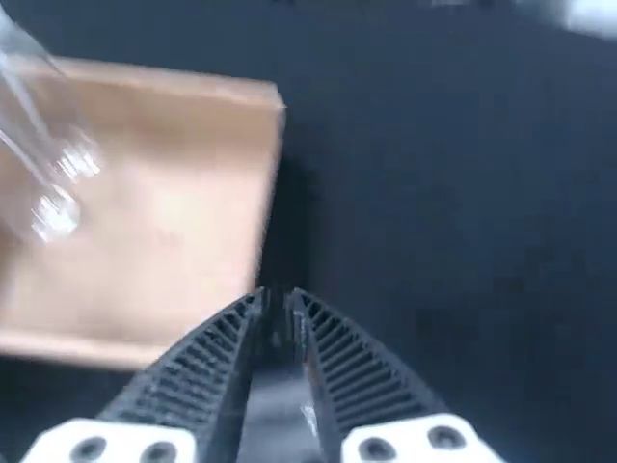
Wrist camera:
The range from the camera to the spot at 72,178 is 25.8cm.
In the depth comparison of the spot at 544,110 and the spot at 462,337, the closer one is the spot at 462,337.
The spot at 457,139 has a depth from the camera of 28.6cm.
